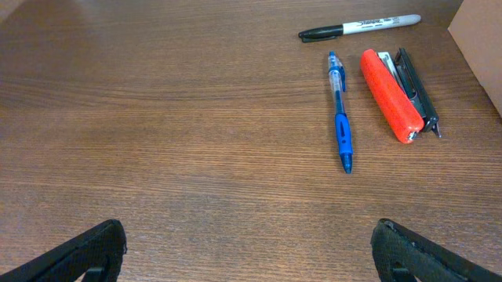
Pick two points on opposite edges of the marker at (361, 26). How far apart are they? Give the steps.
Real span ~ 13.4 cm
Edge pixels: (301, 37), (420, 17)
Apparent span = sqrt((420 - 301)**2 + (37 - 17)**2) = 121 px
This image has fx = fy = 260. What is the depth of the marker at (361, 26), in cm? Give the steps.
Depth = focal length * real span / apparent span = 260 * 13.4 / 121 = 28.8 cm
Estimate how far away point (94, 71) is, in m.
0.338
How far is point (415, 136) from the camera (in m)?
0.206
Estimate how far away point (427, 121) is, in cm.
20.6
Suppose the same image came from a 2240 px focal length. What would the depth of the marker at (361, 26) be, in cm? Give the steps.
Depth = focal length * real span / apparent span = 2240 * 13.4 / 121 = 248.1 cm
